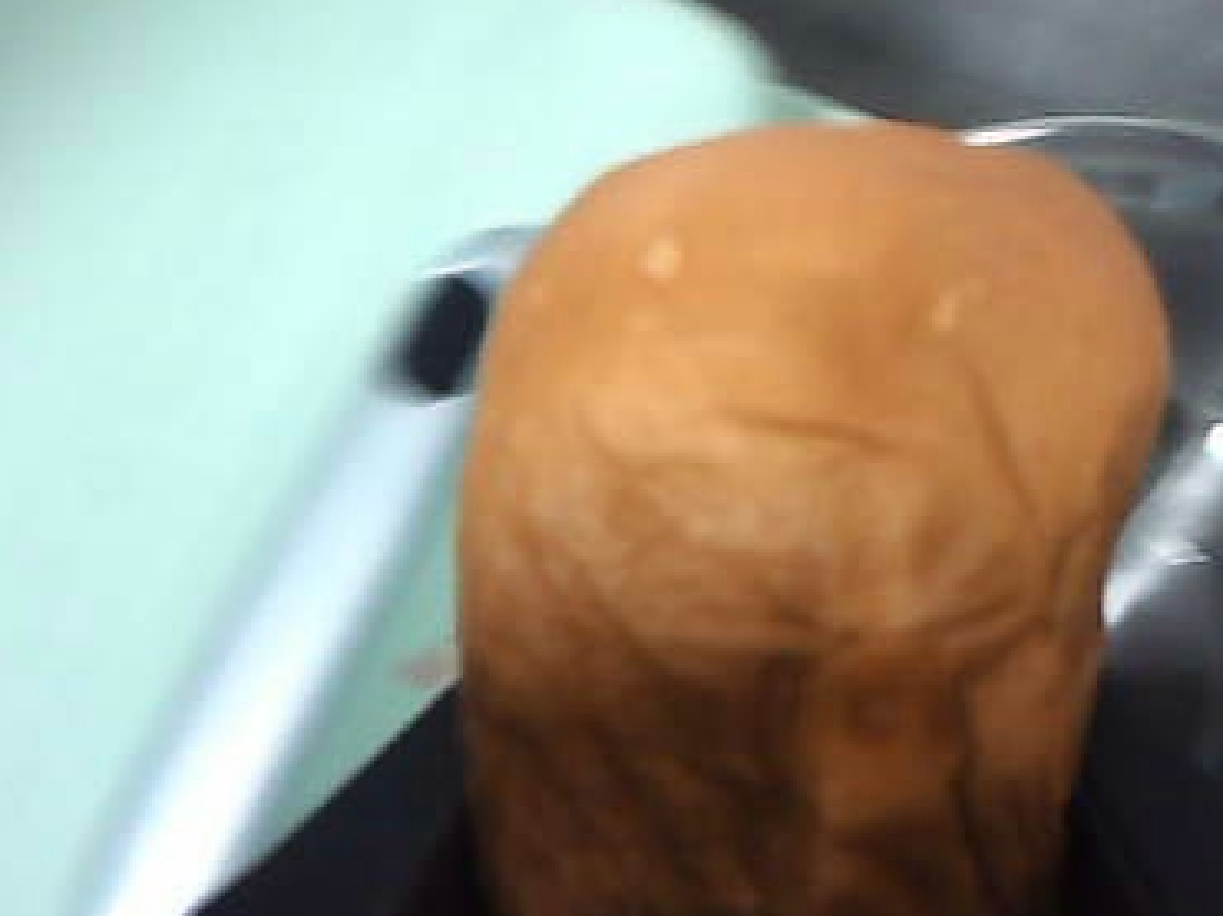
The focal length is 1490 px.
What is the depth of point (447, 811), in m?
0.089
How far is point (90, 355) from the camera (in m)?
0.292
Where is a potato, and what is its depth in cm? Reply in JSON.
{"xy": [811, 596], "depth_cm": 7.3}
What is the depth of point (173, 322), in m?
0.291
